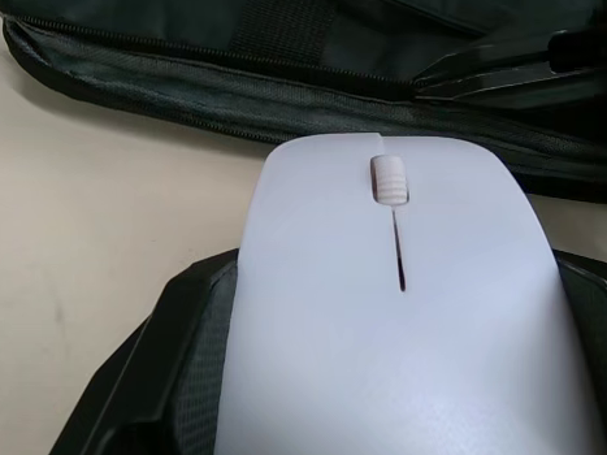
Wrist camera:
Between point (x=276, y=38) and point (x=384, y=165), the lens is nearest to point (x=384, y=165).
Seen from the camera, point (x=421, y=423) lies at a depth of 2.6 inches.
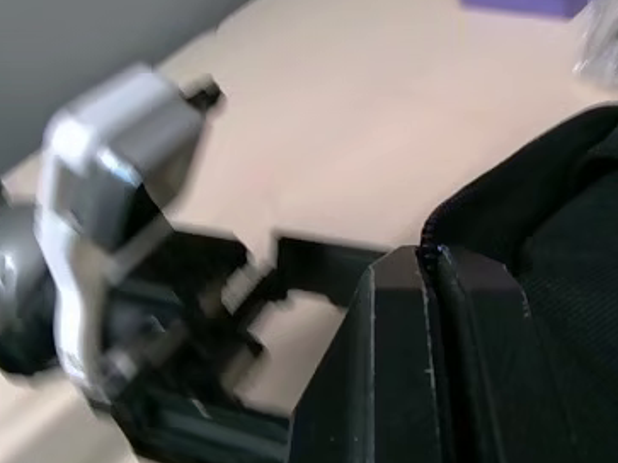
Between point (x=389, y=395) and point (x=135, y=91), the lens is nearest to point (x=389, y=395).
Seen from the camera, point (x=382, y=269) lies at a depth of 3.4 inches.
